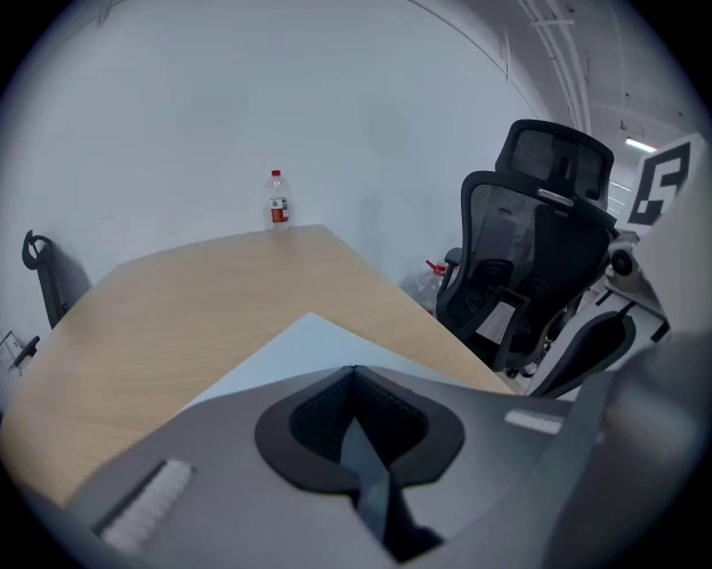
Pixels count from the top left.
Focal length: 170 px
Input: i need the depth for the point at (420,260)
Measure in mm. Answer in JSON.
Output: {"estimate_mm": 1141}
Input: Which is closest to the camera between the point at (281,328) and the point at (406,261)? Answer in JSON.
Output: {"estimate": "point at (281,328)"}
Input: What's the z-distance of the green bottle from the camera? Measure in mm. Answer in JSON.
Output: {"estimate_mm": null}
